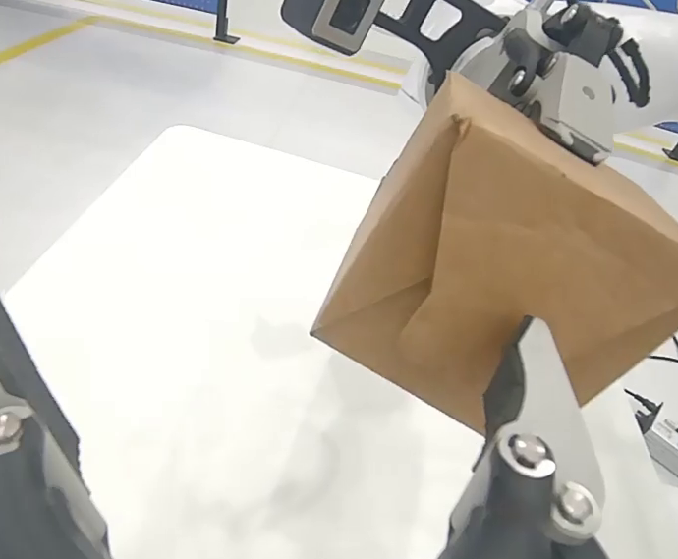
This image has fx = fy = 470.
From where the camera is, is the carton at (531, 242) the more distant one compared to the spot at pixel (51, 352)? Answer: No
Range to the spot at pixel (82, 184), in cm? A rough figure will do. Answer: 151
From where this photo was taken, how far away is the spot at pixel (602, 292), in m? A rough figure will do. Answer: 0.13
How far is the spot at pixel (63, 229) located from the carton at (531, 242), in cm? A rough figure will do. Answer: 150
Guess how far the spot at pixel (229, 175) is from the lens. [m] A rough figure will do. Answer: 0.60
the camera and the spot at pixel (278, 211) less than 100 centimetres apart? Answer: Yes
